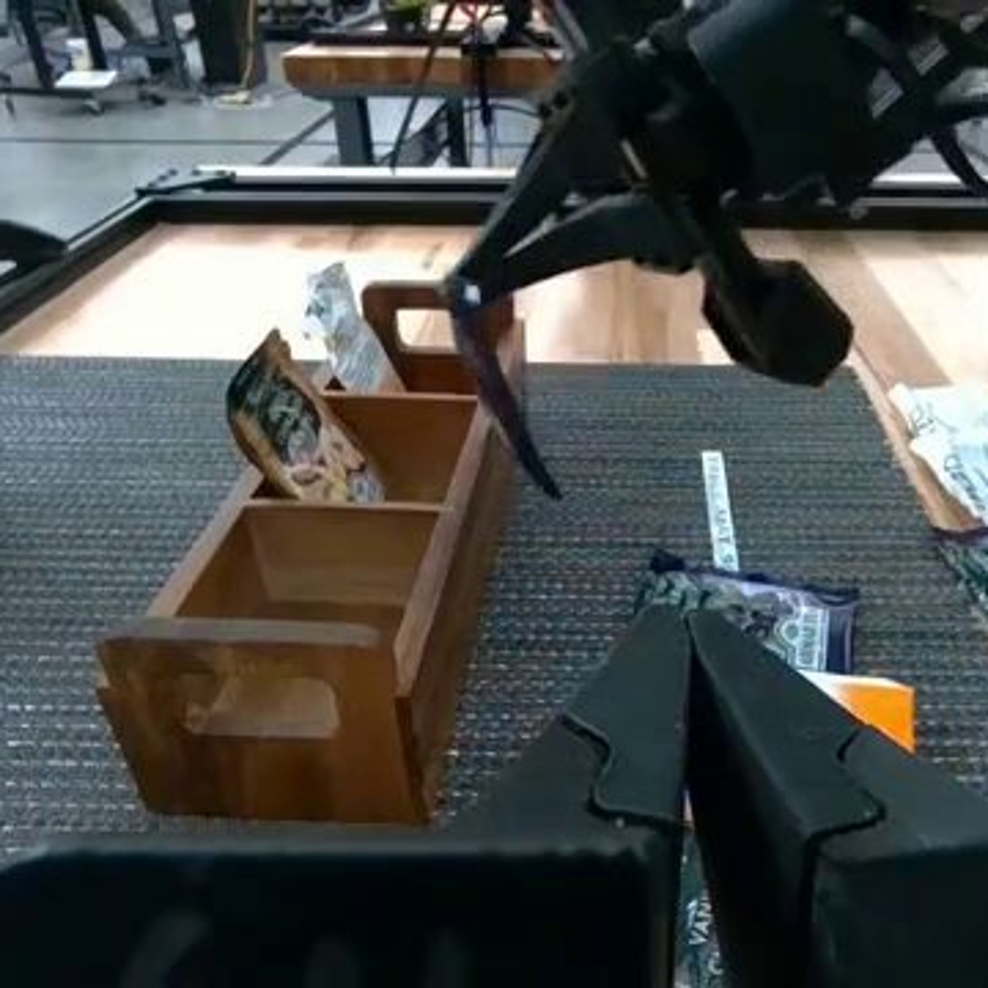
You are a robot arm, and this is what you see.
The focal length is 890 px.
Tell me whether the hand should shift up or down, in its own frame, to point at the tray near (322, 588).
down
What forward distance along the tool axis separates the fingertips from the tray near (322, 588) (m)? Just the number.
0.180
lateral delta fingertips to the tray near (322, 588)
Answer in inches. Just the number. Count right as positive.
-4.4
